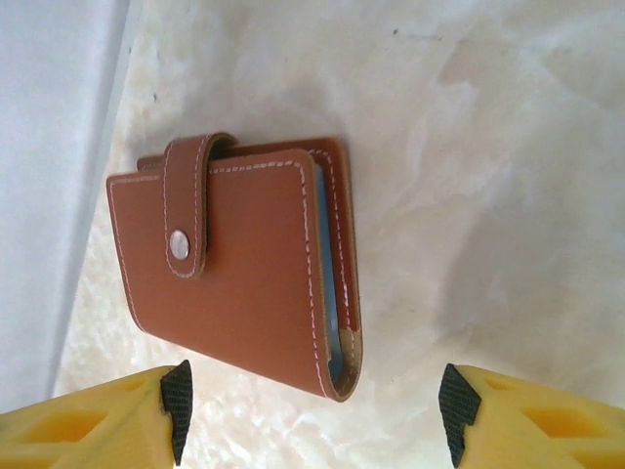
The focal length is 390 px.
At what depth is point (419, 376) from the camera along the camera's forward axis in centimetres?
11.2

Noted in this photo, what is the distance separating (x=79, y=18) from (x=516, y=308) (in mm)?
200

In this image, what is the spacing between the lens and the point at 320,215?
0.355 ft

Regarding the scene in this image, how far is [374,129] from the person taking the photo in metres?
0.102

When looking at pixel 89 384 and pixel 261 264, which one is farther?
pixel 89 384

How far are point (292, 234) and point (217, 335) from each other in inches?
2.20

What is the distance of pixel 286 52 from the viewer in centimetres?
11.2

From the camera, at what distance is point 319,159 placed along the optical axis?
4.21 inches

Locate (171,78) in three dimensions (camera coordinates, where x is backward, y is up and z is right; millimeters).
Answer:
(-144, 61, -53)

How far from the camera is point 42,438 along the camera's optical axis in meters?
0.064

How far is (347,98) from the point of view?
104 millimetres

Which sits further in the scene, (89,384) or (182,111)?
(89,384)

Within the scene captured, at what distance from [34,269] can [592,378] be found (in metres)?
0.303

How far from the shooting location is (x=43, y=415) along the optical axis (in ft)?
0.219

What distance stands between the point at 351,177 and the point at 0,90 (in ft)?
0.551

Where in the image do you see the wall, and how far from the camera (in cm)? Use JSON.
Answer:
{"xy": [49, 147], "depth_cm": 20.0}

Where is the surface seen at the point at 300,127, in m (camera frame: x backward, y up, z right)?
(-0.115, 0.033, -0.004)
